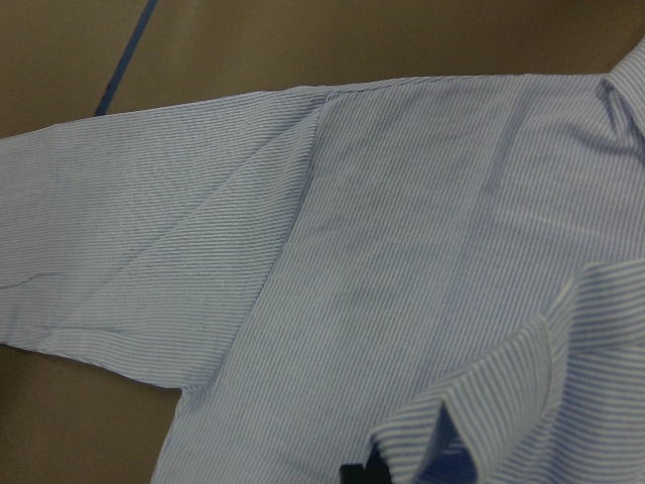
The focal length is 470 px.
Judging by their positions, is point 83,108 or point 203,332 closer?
point 203,332

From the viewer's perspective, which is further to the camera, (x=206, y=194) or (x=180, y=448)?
(x=206, y=194)

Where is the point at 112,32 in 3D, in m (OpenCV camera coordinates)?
(-0.183, -0.180, 0.402)

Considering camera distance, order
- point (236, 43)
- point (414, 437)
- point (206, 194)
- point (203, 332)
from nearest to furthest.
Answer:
point (414, 437) < point (203, 332) < point (206, 194) < point (236, 43)

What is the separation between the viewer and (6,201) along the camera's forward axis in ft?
1.264

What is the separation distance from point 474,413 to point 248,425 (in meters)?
0.163

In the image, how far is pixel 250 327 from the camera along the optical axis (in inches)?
11.84

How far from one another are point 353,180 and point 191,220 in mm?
120

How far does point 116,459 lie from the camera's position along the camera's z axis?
1.009ft

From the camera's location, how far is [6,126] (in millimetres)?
408

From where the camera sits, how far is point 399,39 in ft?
1.084

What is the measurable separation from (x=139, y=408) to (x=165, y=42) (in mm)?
286

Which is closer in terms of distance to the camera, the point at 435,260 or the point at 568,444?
the point at 568,444

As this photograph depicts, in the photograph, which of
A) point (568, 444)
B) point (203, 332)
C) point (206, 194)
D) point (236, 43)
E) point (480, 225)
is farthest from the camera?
point (236, 43)

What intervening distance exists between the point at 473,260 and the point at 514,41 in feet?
0.496

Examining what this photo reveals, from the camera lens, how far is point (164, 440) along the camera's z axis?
30.3 cm

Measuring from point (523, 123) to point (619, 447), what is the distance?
18.8cm

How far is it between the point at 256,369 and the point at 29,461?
182 mm

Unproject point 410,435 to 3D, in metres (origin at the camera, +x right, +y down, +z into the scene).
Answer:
(0.029, 0.066, 0.157)

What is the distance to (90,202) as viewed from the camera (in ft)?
1.192

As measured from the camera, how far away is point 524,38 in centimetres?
30.7

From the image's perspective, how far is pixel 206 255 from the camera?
326mm

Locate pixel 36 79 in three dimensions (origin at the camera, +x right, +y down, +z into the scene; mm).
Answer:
(-255, -143, 412)
